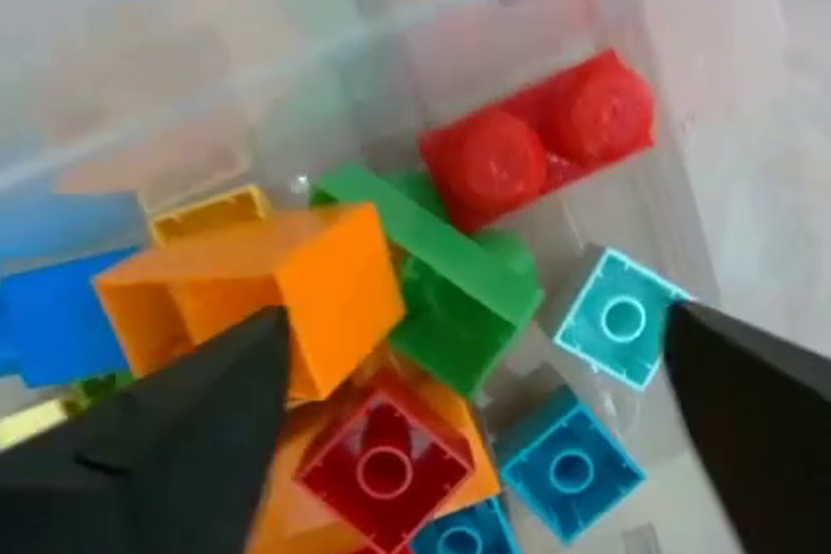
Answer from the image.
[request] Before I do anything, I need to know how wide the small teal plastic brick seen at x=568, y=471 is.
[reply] 3.6 cm
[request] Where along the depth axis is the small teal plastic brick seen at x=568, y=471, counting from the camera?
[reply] I'd estimate 20.0 cm.
